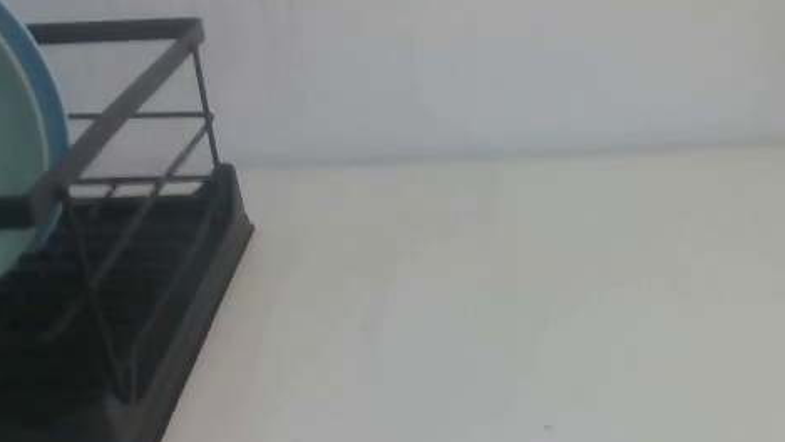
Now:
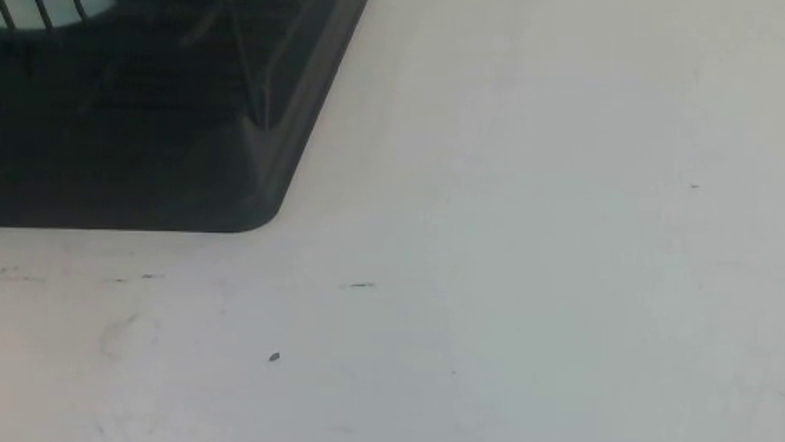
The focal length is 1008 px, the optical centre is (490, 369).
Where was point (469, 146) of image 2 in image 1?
[335, 400]
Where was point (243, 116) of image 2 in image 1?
[107, 395]
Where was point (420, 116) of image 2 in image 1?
[289, 373]
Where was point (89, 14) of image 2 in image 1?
out of view
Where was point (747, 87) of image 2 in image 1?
[592, 329]
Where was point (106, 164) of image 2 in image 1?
out of view
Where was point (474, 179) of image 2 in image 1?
[340, 433]
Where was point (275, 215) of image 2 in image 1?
out of view
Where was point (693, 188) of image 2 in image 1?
[547, 428]
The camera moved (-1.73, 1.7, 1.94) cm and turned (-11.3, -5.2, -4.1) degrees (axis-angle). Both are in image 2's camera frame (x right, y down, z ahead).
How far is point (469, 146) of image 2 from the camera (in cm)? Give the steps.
Same point in image 1: (335, 400)
Lens distortion: small
Corrected for the turn = (335, 400) rotated by (11.3, 5.2, 4.1) degrees = (432, 192)
Shift in y = 192 - 146 = 46 px
Pixels from centre = 192 - 369 = -177 px
Depth = (focal length * move down - pixels from centre * move ahead) / shift = (1008 * 1.7 - (-177) * 1.94) / 46 = (1713.6 - (-343.38)) / 46 = 2056.98 / 46 = 44.7 cm
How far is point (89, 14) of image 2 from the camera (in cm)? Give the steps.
Same point in image 1: out of view, so can't triangulate
Depth ~ 44.5 cm
